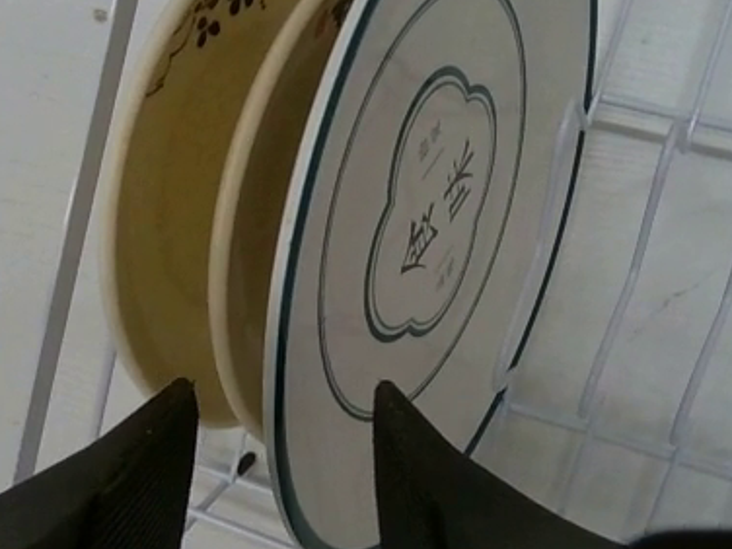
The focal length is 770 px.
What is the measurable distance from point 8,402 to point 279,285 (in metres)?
0.265

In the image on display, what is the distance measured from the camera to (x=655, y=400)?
0.287 meters

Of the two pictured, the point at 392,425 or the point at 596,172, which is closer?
the point at 392,425

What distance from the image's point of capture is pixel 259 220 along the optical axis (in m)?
0.167

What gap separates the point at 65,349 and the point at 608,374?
0.741ft

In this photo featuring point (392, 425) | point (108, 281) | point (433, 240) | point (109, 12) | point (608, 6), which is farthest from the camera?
point (109, 12)

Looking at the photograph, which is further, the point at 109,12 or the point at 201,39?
the point at 109,12

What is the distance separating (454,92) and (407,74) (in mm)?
26

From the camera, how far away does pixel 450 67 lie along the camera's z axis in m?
0.183

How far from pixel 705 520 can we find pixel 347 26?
0.810 ft

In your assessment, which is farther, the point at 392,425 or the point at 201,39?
the point at 201,39

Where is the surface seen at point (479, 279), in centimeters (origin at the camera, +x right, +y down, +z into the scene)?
(3.5, 0.2, 23.9)

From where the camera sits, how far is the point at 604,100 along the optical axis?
286 mm

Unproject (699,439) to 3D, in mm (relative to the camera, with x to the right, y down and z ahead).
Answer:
(123, 61, 285)

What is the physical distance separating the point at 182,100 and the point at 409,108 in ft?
0.174

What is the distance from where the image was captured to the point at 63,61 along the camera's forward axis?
1.052 ft

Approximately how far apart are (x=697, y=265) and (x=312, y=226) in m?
0.201

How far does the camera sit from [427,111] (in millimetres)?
179

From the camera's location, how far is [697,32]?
28.0cm

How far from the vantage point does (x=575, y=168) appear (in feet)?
0.933

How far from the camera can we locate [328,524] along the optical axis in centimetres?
16.4

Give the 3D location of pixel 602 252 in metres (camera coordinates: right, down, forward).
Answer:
(0.087, -0.008, 0.288)

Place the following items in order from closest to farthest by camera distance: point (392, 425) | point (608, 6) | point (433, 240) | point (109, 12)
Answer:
1. point (392, 425)
2. point (433, 240)
3. point (608, 6)
4. point (109, 12)
